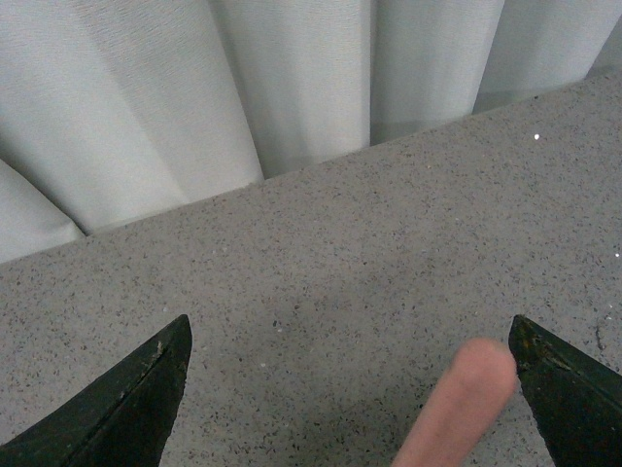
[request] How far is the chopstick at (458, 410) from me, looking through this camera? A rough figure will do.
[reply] The distance from the camera to the chopstick at (458, 410) is 5 cm.
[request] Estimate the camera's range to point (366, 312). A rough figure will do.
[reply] Point (366, 312) sits 27 cm from the camera.
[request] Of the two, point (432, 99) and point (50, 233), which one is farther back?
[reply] Of point (432, 99) and point (50, 233), the one with the larger depth is point (432, 99).
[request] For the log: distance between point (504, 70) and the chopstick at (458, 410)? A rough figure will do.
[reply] The direct distance between point (504, 70) and the chopstick at (458, 410) works out to 45 cm.
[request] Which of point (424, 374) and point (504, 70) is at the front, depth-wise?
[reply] Between point (424, 374) and point (504, 70), the one more in the foreground is point (424, 374).
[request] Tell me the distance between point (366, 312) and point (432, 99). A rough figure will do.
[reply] As the crow flies, point (366, 312) to point (432, 99) is 23 cm.
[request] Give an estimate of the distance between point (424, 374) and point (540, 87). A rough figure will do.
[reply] A straight line from point (424, 374) to point (540, 87) would be 33 cm long.
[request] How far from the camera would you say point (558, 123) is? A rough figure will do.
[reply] In camera coordinates, point (558, 123) has a depth of 35 cm.
